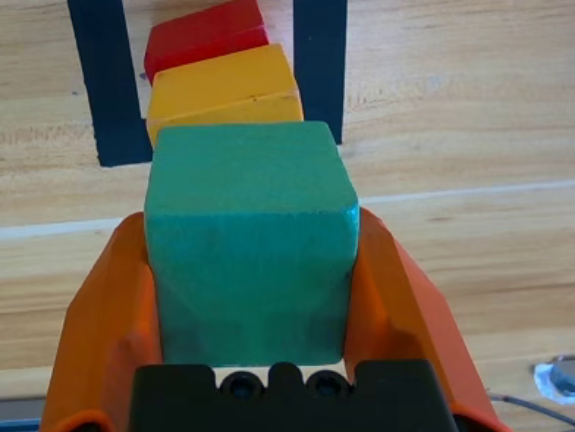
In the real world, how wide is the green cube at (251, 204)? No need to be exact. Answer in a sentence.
Measured across, the green cube at (251, 204) comes to 41 mm.
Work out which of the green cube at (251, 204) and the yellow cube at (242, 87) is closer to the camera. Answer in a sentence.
Comparing the green cube at (251, 204) and the yellow cube at (242, 87), the smaller distance from the camera belongs to the green cube.
